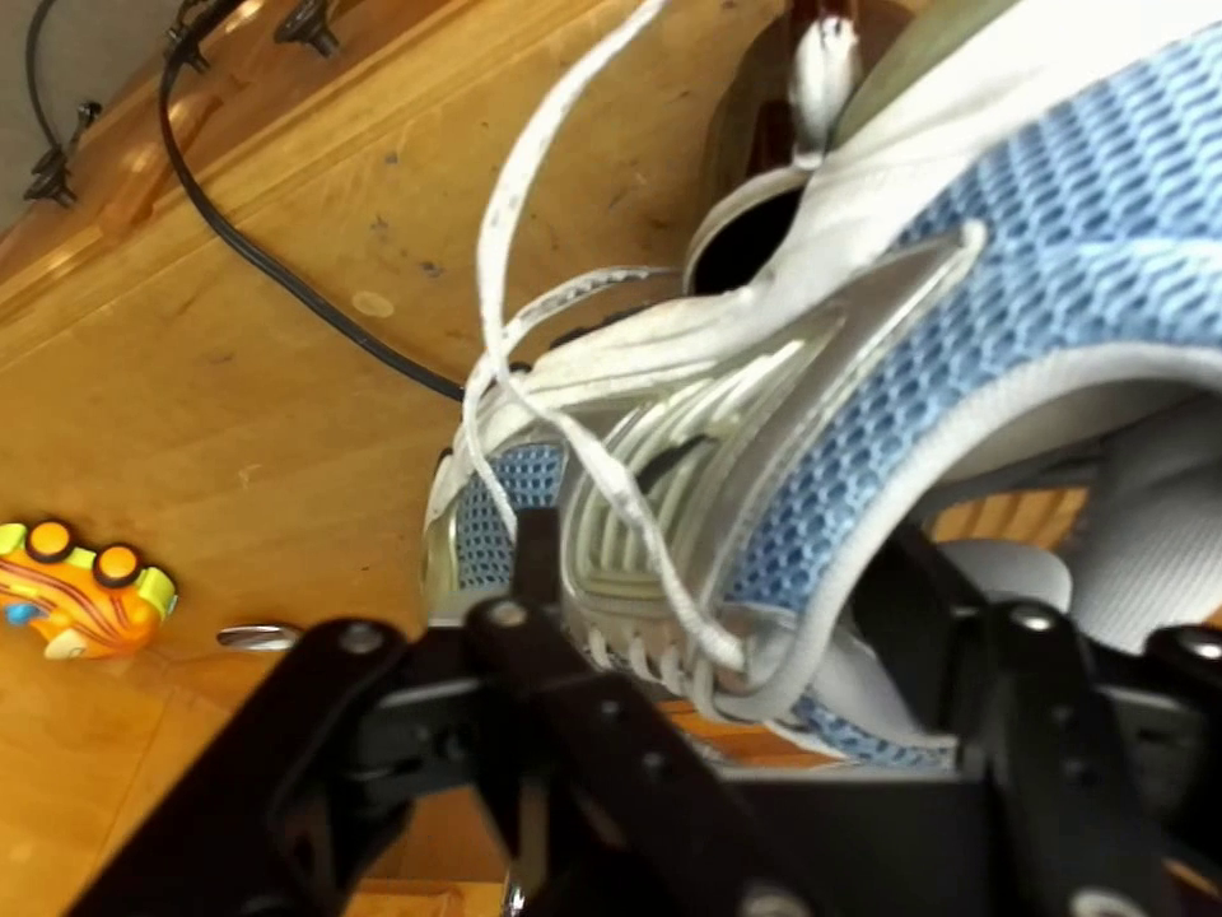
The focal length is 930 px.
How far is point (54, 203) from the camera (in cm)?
56.5
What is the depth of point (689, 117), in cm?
28.9
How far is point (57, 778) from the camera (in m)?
0.690
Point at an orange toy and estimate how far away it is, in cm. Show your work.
Position in the image: (73, 594)
Opposite edges: (46, 658), (86, 548)
Span in the image = √((86 - 46)² + (658 - 548)²) = 117 px
True span ≈ 7.6 cm
Depth = focal length · true span / span in the image = 930 · 7.6 / 117 = 60.4 cm
